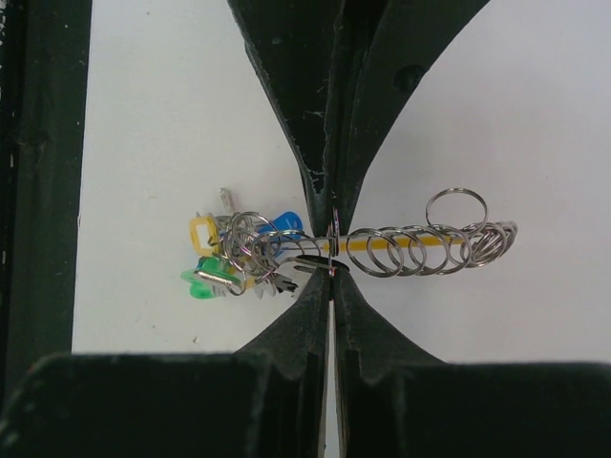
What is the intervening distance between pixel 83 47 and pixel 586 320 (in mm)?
510

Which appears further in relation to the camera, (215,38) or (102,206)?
(215,38)

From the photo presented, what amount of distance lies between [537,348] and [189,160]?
363 mm

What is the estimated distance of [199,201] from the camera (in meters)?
0.277

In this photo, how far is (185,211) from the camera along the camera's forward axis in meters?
0.274

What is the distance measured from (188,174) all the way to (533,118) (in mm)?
337

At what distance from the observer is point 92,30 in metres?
0.260

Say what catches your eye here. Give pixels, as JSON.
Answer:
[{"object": "blue tag", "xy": [288, 224]}, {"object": "yellow tag", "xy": [203, 234]}]

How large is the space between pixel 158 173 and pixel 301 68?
0.657ft

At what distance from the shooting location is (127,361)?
3.5 centimetres

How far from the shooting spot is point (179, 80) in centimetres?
27.6

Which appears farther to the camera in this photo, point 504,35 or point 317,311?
point 504,35

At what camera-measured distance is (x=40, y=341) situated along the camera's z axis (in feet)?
0.835

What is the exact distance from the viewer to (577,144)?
420 mm

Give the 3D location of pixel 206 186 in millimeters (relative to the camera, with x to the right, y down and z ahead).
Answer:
(-65, -28, 280)

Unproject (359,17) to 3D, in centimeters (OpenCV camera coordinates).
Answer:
(1.1, -4.5, 8.6)

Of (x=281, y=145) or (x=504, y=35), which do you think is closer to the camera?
(x=281, y=145)

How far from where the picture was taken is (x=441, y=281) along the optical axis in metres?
0.347
